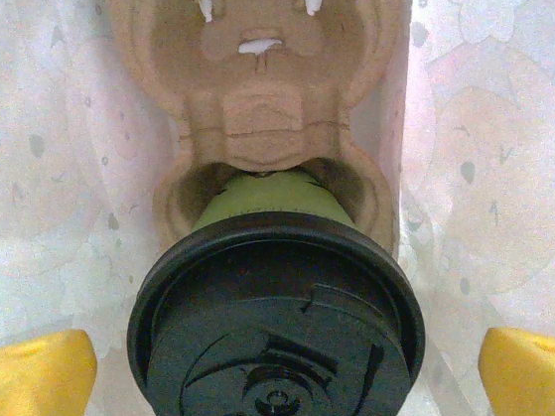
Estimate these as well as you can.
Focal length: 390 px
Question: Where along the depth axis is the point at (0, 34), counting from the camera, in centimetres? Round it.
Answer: The point at (0, 34) sits about 10cm away.

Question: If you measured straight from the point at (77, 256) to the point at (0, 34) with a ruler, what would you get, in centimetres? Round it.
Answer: Somewhere around 7cm.

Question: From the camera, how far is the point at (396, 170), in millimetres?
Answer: That's 156mm.

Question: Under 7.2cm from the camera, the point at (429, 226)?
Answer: No

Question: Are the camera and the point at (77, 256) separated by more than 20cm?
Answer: No

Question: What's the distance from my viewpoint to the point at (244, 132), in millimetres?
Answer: About 158mm.

